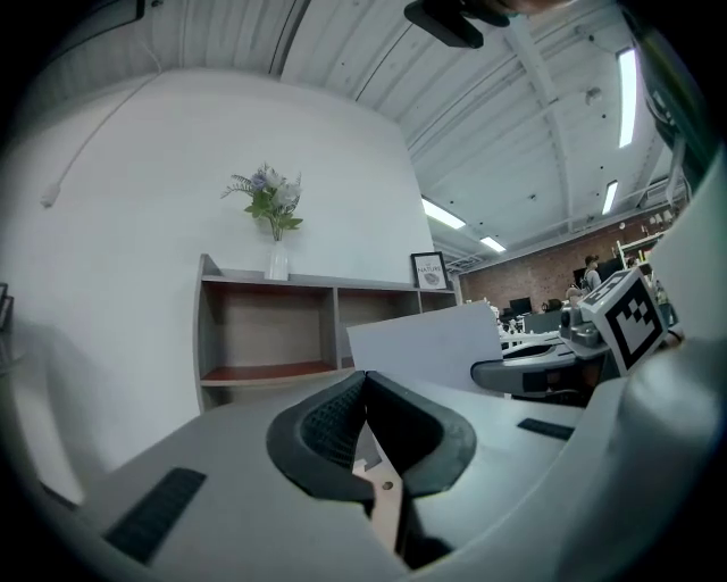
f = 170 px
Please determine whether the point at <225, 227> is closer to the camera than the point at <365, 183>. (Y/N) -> Y
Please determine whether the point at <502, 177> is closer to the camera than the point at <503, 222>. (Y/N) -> Y
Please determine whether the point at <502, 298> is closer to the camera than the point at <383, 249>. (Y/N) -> N
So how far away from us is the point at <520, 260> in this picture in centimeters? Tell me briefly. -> 436cm.
